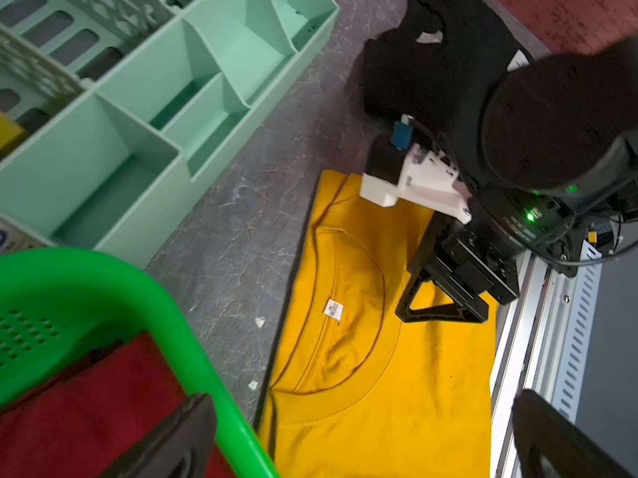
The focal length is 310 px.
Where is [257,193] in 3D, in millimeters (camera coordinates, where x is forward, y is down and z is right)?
(314, -42, -57)

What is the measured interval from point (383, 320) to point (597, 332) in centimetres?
32.2

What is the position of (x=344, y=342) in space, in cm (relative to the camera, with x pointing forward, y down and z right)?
(29.1, 9.0, 2.6)

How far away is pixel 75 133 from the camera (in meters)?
0.218

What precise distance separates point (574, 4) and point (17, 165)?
27.52 inches

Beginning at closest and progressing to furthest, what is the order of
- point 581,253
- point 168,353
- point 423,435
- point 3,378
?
point 168,353
point 3,378
point 423,435
point 581,253

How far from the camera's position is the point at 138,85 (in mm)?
240

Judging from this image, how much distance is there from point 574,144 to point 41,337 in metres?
0.322

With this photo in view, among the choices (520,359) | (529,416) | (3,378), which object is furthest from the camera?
(520,359)

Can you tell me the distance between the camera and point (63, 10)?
303 millimetres

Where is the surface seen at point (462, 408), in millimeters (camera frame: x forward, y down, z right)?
(297, 159, 145)

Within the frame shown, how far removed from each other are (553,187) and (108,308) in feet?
0.863

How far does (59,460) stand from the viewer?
0.218 meters

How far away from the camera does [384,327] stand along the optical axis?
0.303 m

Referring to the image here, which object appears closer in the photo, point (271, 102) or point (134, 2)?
point (134, 2)

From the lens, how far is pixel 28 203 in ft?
0.726

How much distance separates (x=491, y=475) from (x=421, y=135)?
13.06 inches

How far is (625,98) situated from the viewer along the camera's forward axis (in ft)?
0.337

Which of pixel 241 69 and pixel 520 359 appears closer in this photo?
pixel 241 69

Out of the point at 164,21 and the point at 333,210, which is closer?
the point at 164,21

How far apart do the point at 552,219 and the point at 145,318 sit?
0.249 meters

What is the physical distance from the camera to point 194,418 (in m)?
0.092

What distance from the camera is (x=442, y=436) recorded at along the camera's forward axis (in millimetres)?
289
